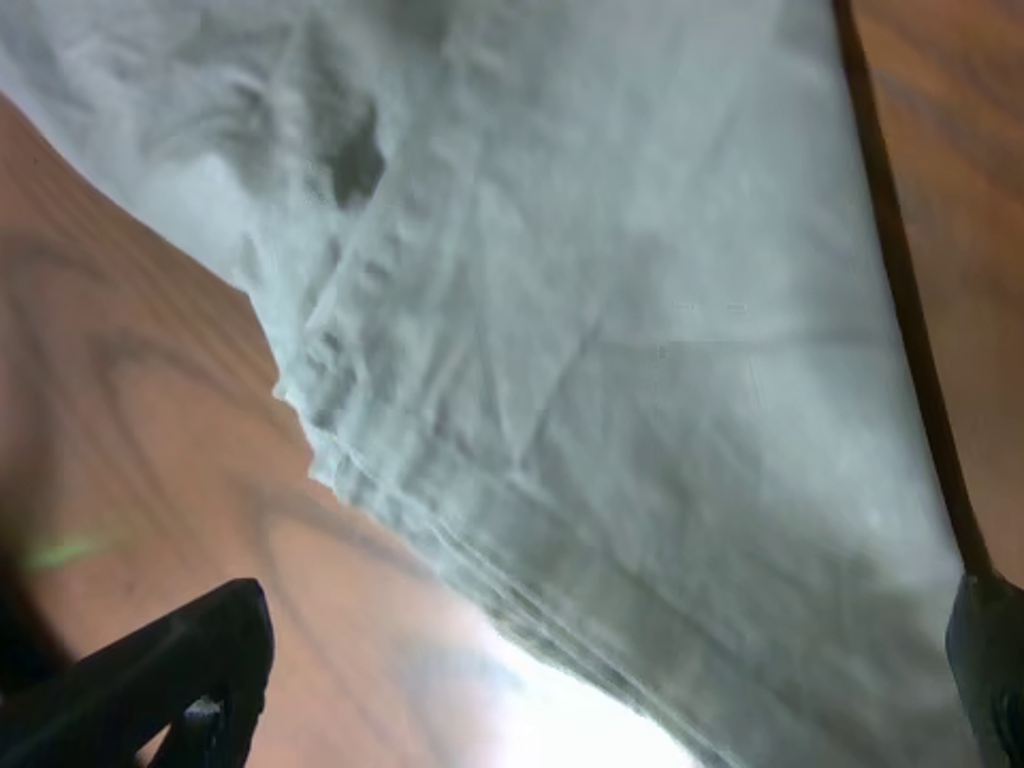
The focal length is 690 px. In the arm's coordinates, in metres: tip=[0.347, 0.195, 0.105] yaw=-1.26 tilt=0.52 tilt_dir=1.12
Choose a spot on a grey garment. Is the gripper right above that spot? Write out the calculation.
Grey garment: pixel (521, 199)
Where the gripper would land: (743, 490)
Gap right in the image ≈ -0.065 m
Gap up in the image ≈ 0.079 m
Image right, in the arm's axes = (cos(yaw), sin(yaw)) = (cos(-1.26), sin(-1.26)) = (0.306, -0.952)
Image up, in the arm's axes = (-sin(yaw), cos(yaw)) = (0.952, 0.306)
Move = gap right × image right + gap up × image up = -0.065 × (0.306, -0.952) + 0.079 × (0.952, 0.306) = (0.055, 0.086) m
Goal = tip + move = (0.347, 0.195) + (0.055, 0.086) = (0.402, 0.281) m
Length of the move = √(0.055² + 0.086²) = 0.102 m
Lined up (within 0.02 m)? 0.102 ≥ 0.02, so no
